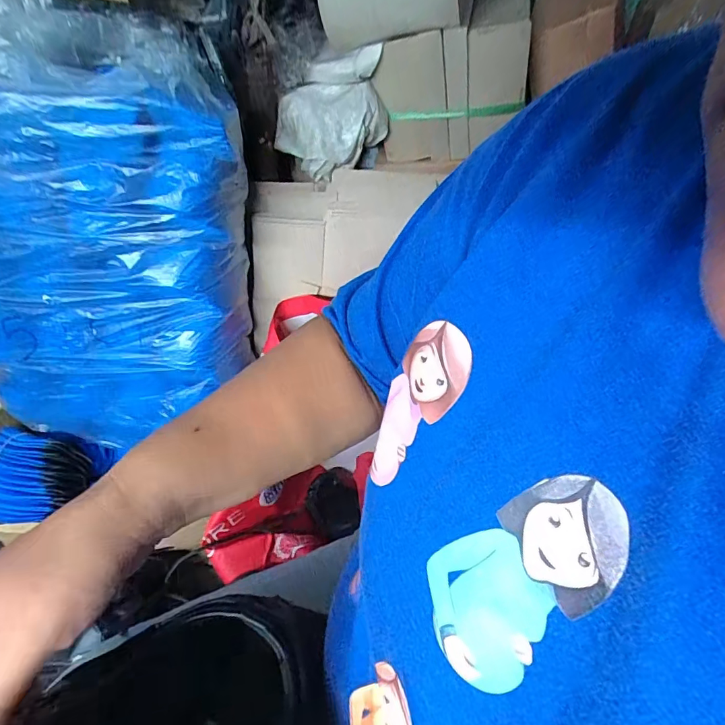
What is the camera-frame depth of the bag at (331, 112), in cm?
63.7
